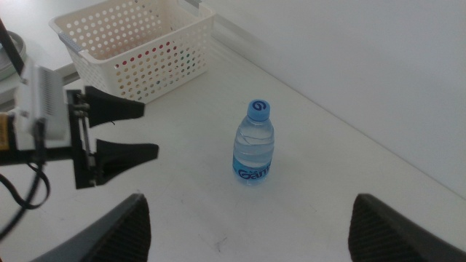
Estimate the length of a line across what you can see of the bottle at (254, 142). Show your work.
Real size ≈ 6.0 cm
Edges: (234, 140), (273, 144)
Size in the image = sqrt((273 - 234)^2 + (144 - 140)^2) = 39 px
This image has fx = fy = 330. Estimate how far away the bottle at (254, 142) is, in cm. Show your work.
Depth = focal length * real size / size in the image = 330 * 6.0 / 39 = 50.8 cm
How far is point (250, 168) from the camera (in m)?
0.520
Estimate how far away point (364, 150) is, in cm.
63.0
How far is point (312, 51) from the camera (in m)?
0.644
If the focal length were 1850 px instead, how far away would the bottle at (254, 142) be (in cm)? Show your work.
Depth = focal length * real size / size in the image = 1850 * 6.0 / 39 = 284.6 cm
